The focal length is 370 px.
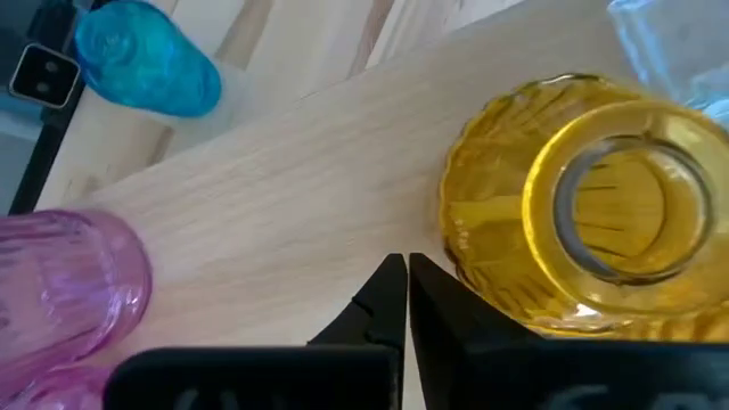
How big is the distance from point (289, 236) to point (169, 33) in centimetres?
18.1

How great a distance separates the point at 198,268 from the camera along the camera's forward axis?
166 mm

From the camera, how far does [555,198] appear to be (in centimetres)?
9.2

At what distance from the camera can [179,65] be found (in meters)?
0.256

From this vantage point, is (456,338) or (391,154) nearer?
(456,338)

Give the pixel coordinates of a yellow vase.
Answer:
(575,211)

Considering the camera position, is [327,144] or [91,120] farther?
[91,120]

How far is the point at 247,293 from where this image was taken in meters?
0.164

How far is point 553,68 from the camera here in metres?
0.152

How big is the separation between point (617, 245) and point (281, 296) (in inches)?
5.01

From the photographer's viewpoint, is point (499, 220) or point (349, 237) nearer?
point (499, 220)

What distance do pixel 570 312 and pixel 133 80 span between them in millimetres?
279

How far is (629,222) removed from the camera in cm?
9.2

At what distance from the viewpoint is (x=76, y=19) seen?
0.309m

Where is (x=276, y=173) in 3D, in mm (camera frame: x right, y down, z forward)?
(-42, -14, 163)

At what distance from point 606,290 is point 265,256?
128 millimetres

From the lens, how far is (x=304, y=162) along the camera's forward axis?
0.162 m

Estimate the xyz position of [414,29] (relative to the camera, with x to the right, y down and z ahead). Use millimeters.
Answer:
(34, -144, 302)
